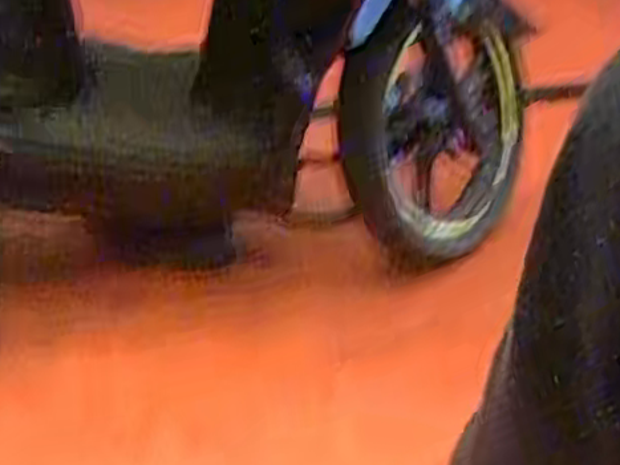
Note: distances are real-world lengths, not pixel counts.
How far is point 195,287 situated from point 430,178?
51.0 centimetres

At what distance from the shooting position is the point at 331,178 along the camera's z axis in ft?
6.330

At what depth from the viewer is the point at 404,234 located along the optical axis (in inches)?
71.84

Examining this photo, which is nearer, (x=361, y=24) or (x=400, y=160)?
(x=361, y=24)

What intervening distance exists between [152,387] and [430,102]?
72.7cm

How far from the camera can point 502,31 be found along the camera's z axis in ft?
6.317

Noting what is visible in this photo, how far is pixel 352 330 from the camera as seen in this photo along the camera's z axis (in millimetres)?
1440

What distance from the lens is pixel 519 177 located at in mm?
1977

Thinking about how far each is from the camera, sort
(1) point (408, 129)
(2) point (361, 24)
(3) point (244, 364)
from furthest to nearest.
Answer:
(1) point (408, 129) → (2) point (361, 24) → (3) point (244, 364)

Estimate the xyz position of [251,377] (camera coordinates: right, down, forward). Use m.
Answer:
(-0.081, 0.203, 1.371)

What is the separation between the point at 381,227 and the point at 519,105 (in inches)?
16.91

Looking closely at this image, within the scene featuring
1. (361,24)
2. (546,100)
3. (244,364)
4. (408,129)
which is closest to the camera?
(244,364)

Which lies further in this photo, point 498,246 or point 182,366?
point 498,246

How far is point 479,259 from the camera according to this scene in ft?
5.417

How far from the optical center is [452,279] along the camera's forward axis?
1584mm

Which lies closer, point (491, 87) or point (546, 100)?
point (491, 87)

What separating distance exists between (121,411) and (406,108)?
0.734 metres

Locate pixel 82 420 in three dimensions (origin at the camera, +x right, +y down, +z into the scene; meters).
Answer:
(-0.315, 0.261, 1.358)

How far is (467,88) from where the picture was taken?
6.026ft

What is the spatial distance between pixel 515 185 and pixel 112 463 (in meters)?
1.016

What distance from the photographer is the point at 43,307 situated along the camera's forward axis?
1.524 metres

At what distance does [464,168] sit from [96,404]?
87.0 cm

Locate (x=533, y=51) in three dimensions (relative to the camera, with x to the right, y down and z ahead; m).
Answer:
(0.468, -0.381, 2.086)
